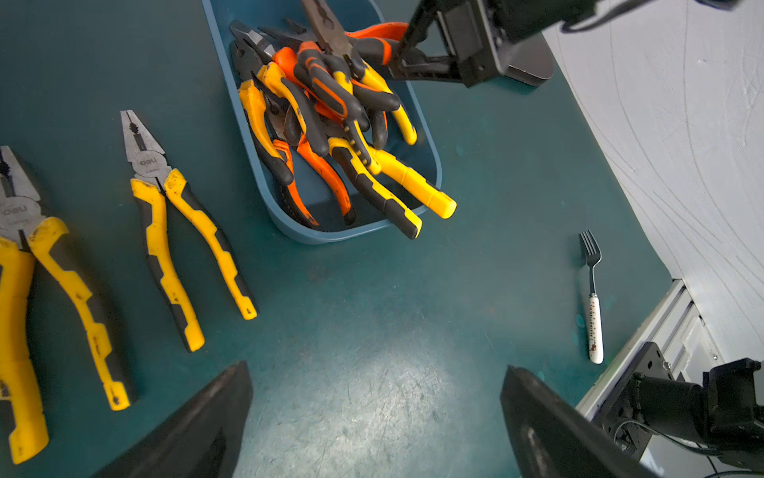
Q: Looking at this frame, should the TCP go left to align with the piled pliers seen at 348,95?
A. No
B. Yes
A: B. Yes
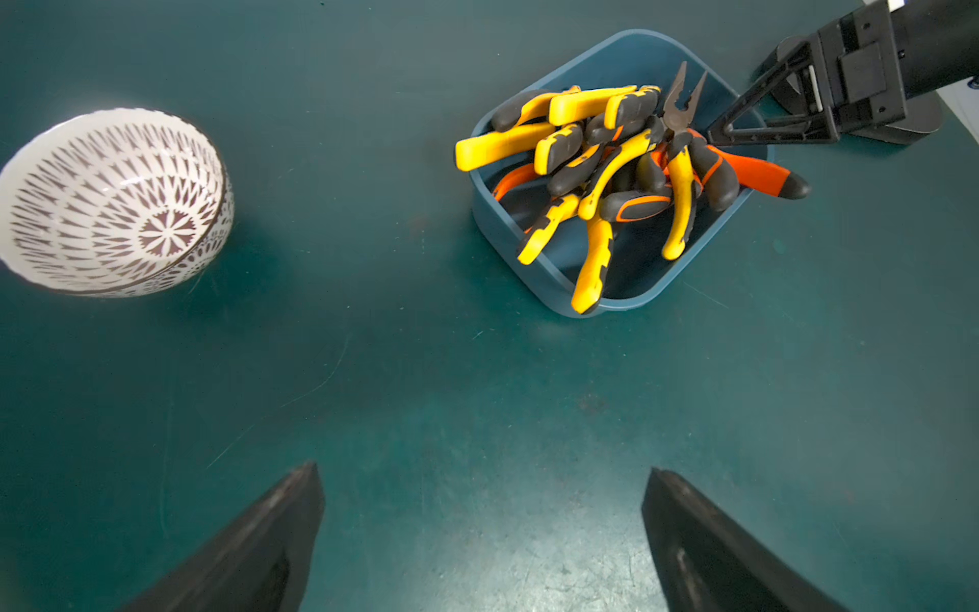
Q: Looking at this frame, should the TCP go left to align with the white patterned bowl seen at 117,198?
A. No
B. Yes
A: B. Yes
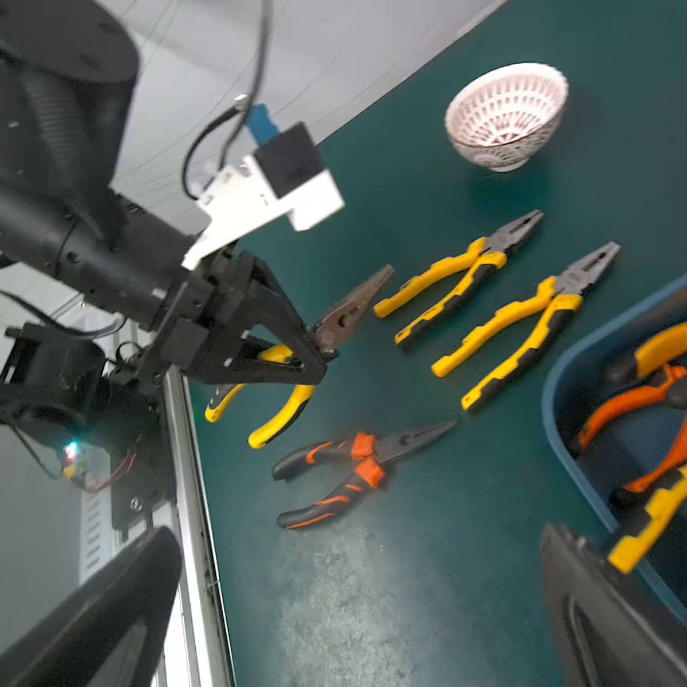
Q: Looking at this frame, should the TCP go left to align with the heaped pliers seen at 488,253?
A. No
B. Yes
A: A. No
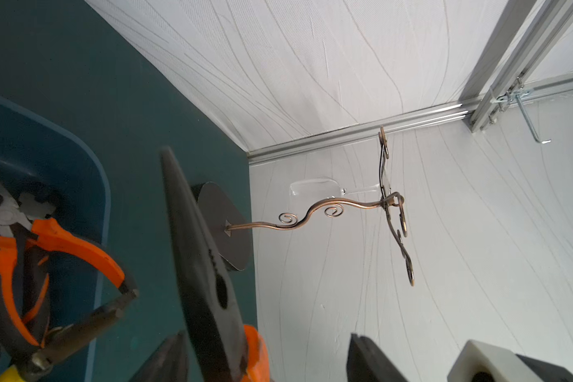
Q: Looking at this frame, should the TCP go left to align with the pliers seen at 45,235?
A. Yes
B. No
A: A. Yes
